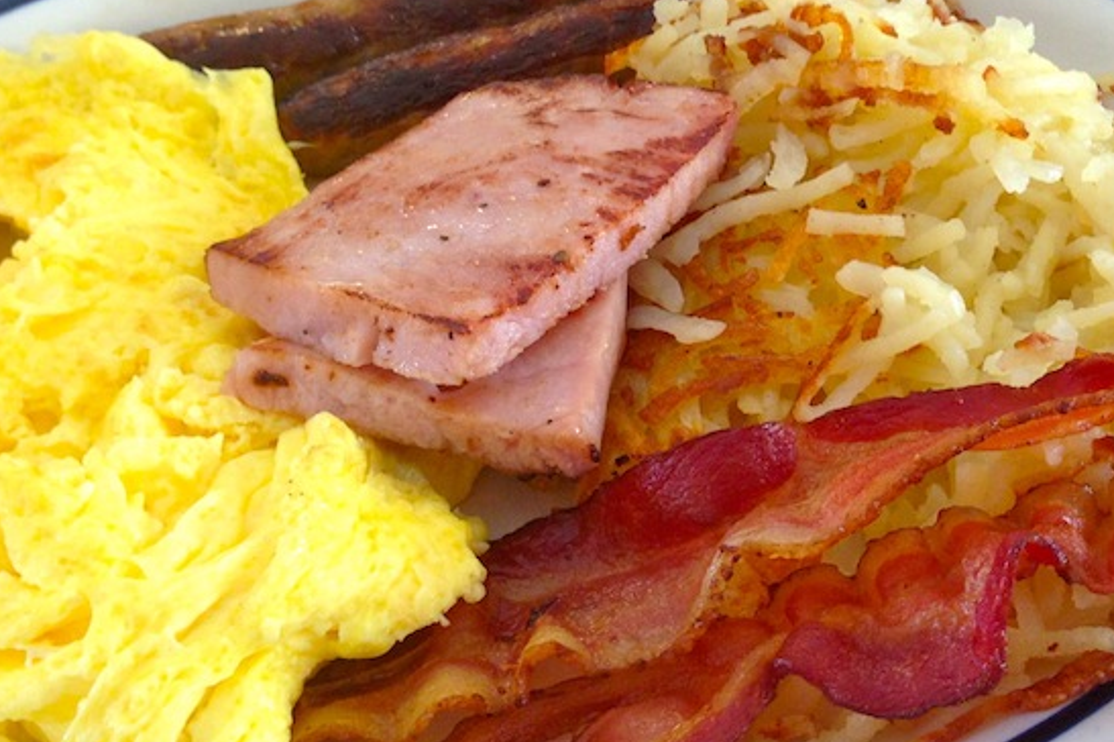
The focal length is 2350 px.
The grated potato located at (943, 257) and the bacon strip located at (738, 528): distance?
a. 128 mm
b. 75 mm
b
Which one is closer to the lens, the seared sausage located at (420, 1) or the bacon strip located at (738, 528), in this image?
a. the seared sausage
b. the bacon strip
b
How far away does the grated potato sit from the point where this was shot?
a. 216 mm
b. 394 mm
b
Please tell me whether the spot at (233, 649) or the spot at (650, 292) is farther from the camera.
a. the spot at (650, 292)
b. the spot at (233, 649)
a
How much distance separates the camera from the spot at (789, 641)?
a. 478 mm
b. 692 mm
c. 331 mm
c
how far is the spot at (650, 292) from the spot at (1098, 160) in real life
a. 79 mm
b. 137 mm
a
